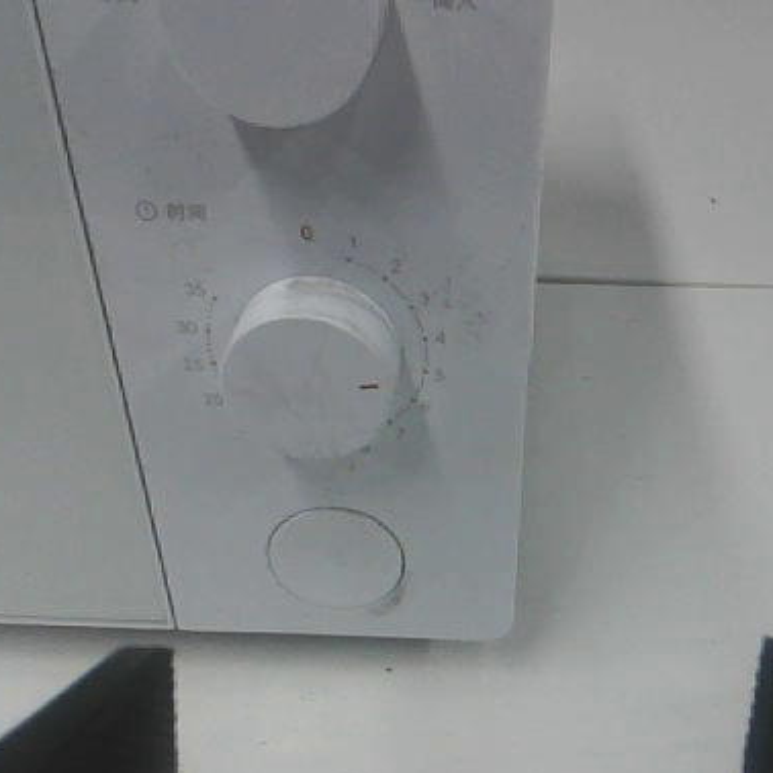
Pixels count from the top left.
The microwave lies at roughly 0.217 m from the camera.
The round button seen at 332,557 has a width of 0.035 m.
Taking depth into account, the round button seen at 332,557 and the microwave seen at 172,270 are 0.085 m apart.
